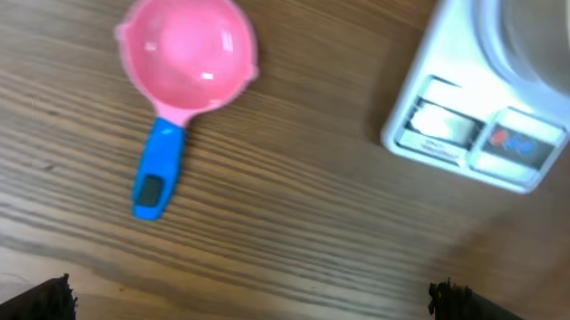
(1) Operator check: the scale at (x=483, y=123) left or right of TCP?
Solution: Right
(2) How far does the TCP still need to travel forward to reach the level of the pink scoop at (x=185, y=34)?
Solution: Approximately 181 mm
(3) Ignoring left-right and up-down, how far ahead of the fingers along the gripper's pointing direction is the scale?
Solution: Approximately 206 mm
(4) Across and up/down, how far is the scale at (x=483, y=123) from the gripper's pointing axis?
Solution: 168 mm right, 27 mm down
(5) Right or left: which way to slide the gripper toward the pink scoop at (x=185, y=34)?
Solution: Left
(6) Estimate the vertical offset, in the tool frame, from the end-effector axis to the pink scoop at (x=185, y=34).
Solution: 40 mm up
